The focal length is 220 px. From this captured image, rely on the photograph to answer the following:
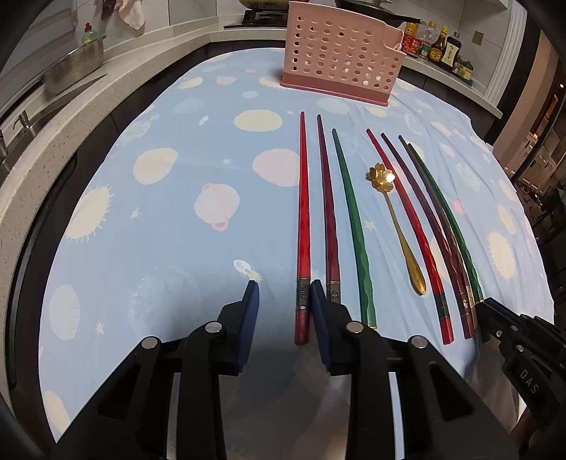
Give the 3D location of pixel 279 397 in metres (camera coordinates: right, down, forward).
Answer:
(-0.002, 0.091, 0.093)

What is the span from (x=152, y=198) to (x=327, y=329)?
161mm

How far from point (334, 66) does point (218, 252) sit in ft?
1.001

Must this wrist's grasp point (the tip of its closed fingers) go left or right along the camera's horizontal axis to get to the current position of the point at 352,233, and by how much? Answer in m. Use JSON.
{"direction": "right", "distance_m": 0.050}

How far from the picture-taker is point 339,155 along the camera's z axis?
0.643 feet

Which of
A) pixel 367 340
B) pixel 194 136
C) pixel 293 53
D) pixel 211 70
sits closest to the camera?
pixel 367 340

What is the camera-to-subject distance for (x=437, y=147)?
9.55 inches

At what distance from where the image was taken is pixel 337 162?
0.629 feet

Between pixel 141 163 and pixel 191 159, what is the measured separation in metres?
0.057

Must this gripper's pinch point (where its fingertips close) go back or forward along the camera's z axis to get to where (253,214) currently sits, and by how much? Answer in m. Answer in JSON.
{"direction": "forward", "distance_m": 0.023}

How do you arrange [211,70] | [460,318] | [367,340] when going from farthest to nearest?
[211,70] > [460,318] > [367,340]

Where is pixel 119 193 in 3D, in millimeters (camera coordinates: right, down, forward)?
(-151, -33, 157)

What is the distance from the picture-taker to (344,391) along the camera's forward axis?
3.74 inches

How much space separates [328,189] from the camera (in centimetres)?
17.1

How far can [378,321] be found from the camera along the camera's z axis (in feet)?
0.390

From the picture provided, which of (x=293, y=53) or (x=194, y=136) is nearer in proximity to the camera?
(x=194, y=136)

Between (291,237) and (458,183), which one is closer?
(291,237)

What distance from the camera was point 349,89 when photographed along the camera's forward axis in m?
0.278

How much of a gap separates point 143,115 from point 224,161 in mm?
178

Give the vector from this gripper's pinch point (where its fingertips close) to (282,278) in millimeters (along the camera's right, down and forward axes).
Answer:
(-1, -5, 0)

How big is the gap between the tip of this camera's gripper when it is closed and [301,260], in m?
0.020

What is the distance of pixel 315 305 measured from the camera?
0.345 feet

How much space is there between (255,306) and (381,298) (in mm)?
81

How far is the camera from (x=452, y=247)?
0.500ft

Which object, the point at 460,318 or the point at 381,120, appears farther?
the point at 381,120

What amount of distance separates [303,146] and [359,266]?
12.5 centimetres

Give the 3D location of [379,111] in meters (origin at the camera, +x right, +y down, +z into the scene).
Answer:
(0.144, -0.177, 0.270)
